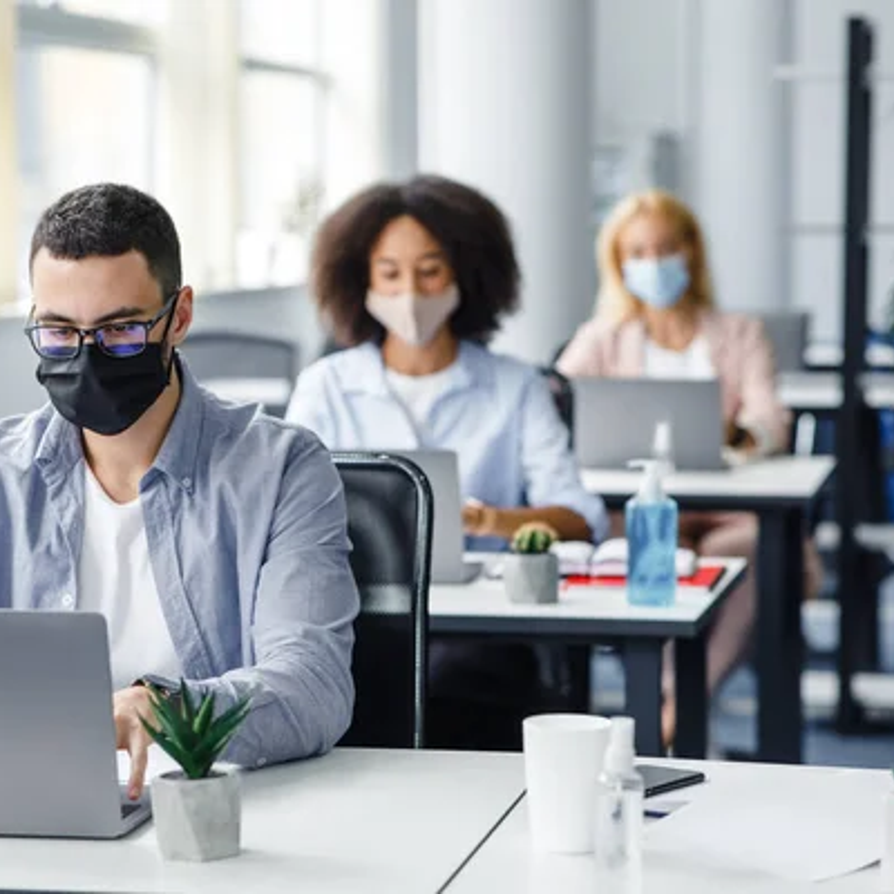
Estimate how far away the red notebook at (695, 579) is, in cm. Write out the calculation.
Edge pixels: (565, 581), (727, 570)
Actual span ≈ 24.4 cm
Apparent span = √((727 - 565)² + (581 - 570)²) = 162 px
Focal length ≈ 2260 px
Depth = focal length × actual span / apparent span = 2260 × 24.4 / 162 = 340.4 cm
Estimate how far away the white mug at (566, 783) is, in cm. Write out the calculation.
Edge pixels: (566, 713), (566, 854)
Actual span ≈ 11.5 cm
Apparent span = 854 - 713 = 141 px
Depth = focal length × actual span / apparent span = 2260 × 11.5 / 141 = 184.3 cm
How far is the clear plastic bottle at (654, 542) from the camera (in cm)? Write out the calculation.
Edge pixels: (651, 460), (651, 606)
Actual span ≈ 20.6 cm
Apparent span = 606 - 460 = 146 px
Depth = focal length × actual span / apparent span = 2260 × 20.6 / 146 = 318.9 cm
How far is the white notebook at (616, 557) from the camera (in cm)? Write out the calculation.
Edge pixels: (557, 557), (696, 557)
Actual span ≈ 21.4 cm
Apparent span = 696 - 557 = 139 px
Depth = focal length × actual span / apparent span = 2260 × 21.4 / 139 = 347.9 cm
